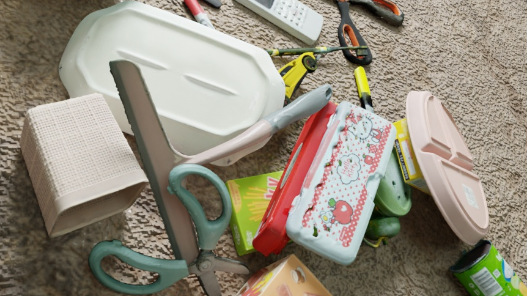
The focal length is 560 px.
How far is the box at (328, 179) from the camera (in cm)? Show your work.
Edge pixels: (343, 101), (279, 250)
True span ≈ 18.9 cm
Span in the image = √((343 − 279)² + (250 − 101)²) = 162 px
Distance = focal length × true span / span in the image = 560 × 18.9 / 162 = 65.3 cm
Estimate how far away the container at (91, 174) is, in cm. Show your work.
Edge pixels: (59, 101), (99, 221)
True span ≈ 12.8 cm
Span in the image = √((99 − 59)² + (221 − 101)²) = 126 px
Distance = focal length × true span / span in the image = 560 × 12.8 / 126 = 56.9 cm
